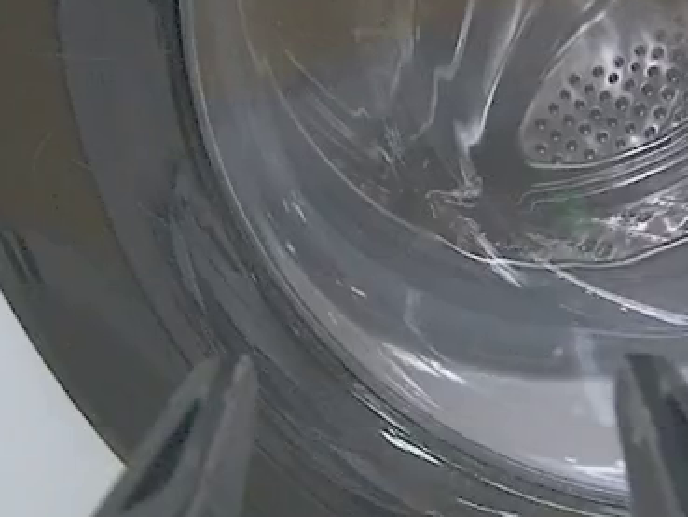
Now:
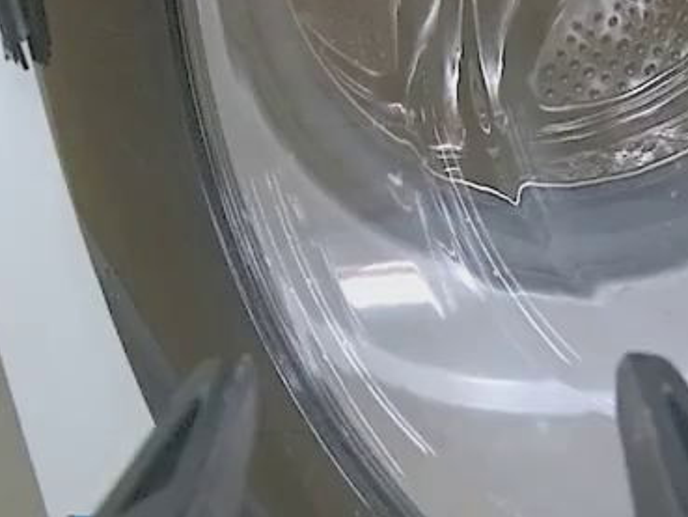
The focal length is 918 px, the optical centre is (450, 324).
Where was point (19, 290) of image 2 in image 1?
out of view
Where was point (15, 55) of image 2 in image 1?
out of view
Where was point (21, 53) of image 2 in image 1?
out of view
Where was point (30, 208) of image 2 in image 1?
out of view
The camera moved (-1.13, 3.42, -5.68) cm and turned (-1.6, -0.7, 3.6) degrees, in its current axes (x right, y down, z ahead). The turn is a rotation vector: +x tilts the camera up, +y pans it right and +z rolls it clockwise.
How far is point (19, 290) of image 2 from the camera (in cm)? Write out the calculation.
Match in image 1: out of view, so can't triangulate
Estimated depth ≈ 47.8 cm
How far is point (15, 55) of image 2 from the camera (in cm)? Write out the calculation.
Match in image 1: out of view, so can't triangulate
Estimated depth ≈ 37.8 cm
